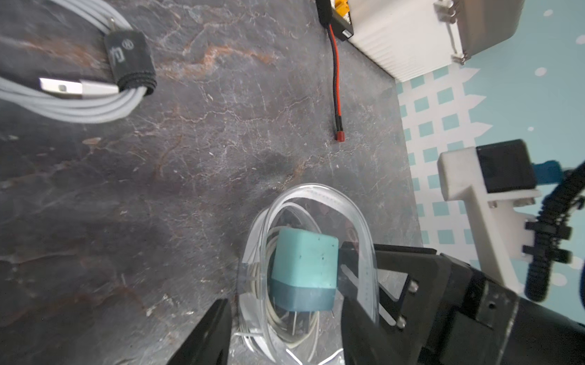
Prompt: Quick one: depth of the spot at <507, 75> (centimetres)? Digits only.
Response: 49.4

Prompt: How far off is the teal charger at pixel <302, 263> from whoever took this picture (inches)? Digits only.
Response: 5.8

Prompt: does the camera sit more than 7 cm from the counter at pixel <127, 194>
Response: yes

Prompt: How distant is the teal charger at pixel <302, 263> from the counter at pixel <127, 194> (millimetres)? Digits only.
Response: 103

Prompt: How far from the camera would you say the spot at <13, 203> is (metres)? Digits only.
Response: 0.083

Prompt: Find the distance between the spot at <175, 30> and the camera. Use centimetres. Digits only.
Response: 14.5

